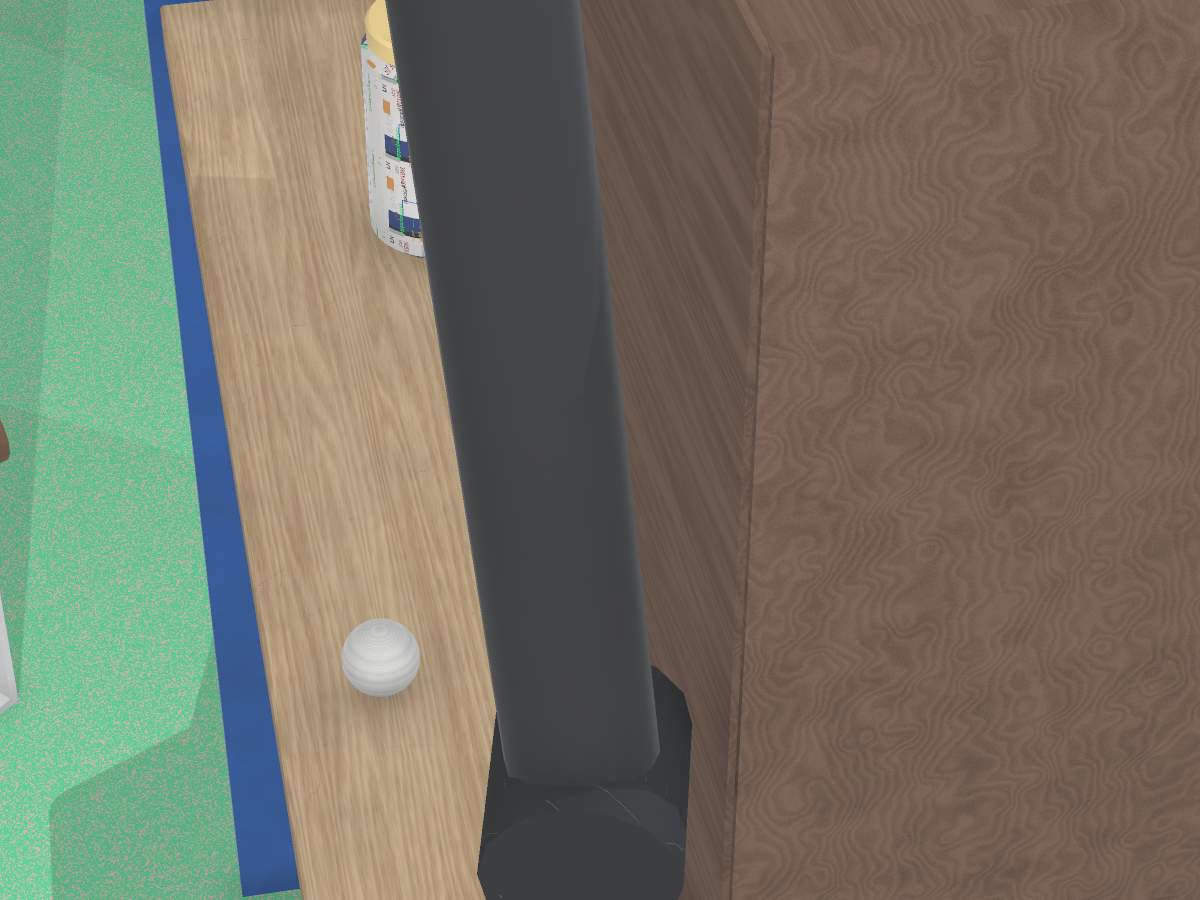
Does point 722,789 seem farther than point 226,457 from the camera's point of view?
No

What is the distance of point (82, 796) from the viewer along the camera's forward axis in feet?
8.955

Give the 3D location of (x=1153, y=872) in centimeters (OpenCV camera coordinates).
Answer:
(25.7, 19.6, 142.2)

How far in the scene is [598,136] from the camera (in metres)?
1.362

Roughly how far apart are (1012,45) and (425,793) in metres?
0.582

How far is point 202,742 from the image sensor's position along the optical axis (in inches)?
109.42

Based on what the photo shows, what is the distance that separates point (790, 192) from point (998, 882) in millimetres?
428

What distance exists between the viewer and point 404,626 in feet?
5.116

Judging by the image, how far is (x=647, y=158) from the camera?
1.271m

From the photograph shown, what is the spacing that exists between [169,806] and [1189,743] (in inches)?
59.53

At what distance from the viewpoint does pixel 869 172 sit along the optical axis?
1.107 m

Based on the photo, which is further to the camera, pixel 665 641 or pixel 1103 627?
pixel 665 641

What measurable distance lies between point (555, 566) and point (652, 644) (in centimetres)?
28.6

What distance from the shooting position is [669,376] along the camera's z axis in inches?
51.05

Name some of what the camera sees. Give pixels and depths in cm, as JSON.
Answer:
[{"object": "ball", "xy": [380, 657], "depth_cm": 153.9}]

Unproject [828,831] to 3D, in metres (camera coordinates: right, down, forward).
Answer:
(0.100, 0.167, 1.344)

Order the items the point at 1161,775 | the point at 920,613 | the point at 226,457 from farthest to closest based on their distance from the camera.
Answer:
the point at 226,457 > the point at 1161,775 > the point at 920,613

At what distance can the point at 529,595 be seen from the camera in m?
1.157
